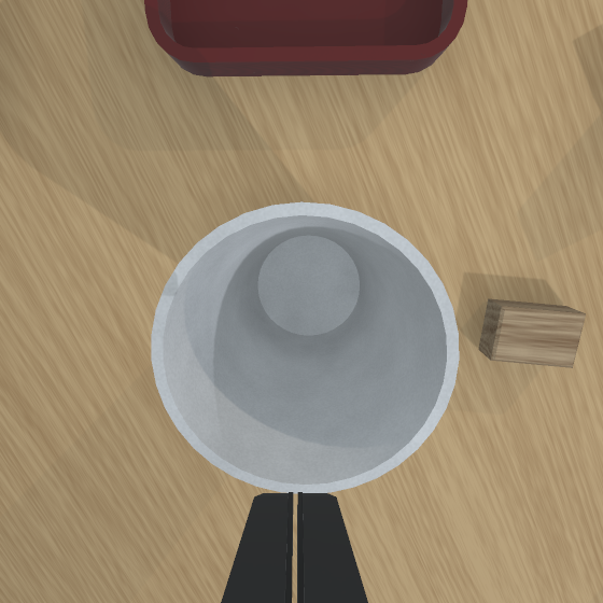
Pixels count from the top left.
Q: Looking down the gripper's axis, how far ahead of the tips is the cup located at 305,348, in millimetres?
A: 117 millimetres
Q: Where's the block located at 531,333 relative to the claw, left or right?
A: right
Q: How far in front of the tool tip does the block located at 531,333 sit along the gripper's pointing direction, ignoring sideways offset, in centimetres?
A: 11.4 centimetres
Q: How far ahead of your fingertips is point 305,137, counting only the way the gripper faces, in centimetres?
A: 13.7 centimetres
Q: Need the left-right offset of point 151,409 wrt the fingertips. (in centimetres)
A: 7.6 centimetres left
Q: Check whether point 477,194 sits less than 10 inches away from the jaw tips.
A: yes
